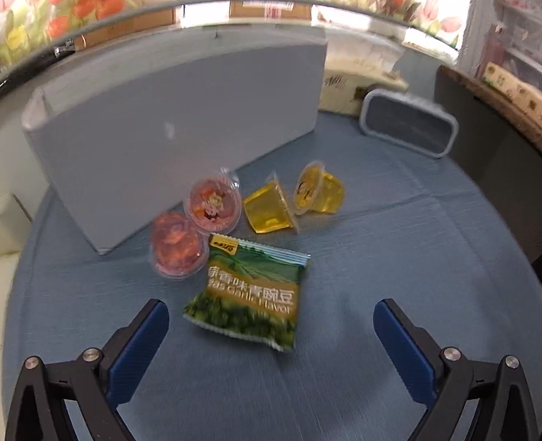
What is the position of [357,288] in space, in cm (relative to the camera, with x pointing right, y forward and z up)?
(6.1, 16.6, -4.8)

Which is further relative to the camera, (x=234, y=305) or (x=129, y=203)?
(x=129, y=203)

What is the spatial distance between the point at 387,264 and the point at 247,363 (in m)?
0.127

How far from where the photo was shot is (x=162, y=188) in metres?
0.186

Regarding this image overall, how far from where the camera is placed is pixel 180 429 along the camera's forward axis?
0.098 m

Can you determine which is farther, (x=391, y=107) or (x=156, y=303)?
(x=391, y=107)

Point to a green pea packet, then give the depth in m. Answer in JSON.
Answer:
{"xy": [251, 299], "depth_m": 0.136}

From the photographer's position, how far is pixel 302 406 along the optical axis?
0.113 meters

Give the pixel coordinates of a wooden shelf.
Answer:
(521, 110)

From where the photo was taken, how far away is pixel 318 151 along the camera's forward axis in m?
0.278

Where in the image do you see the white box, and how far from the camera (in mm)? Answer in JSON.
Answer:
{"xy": [180, 119], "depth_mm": 162}

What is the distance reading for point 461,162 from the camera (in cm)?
81.5

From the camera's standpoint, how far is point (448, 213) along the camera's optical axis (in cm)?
22.3

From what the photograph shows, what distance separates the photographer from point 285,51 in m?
0.190

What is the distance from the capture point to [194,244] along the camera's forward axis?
0.556 ft

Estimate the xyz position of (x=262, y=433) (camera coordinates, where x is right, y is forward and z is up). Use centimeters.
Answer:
(-0.5, 10.1, -11.8)

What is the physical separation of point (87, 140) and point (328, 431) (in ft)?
0.730

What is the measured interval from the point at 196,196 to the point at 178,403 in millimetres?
142

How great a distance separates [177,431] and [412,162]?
36.1cm

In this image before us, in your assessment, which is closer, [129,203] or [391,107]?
[129,203]
